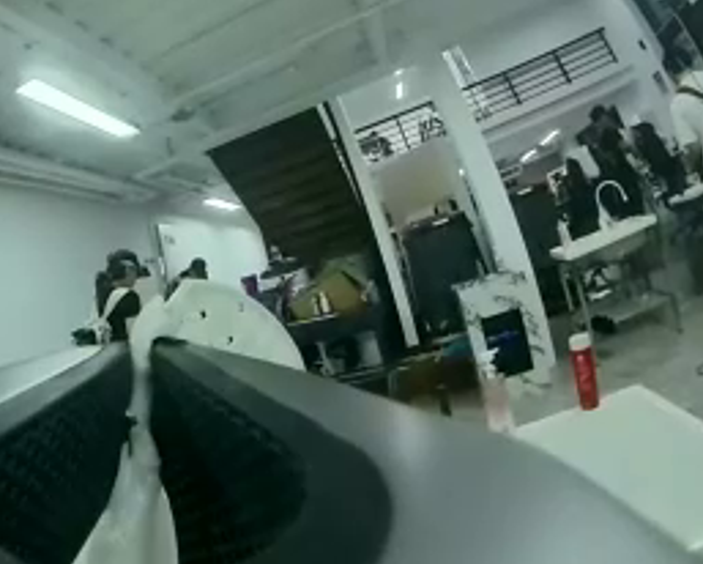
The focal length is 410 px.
closer to viewer the spot at pixel x=332, y=176 vs the spot at pixel x=266, y=83: the spot at pixel x=266, y=83
the spot at pixel x=362, y=346 observed depth: 3.5m
viewer distance to the spot at pixel x=512, y=253: 3.2m
measured distance the spot at pixel x=266, y=83 to the spot at pixel x=512, y=253: 2.3m
the spot at pixel x=77, y=253 distance from lens: 3.5m
the spot at pixel x=261, y=160 camera range: 4.0m
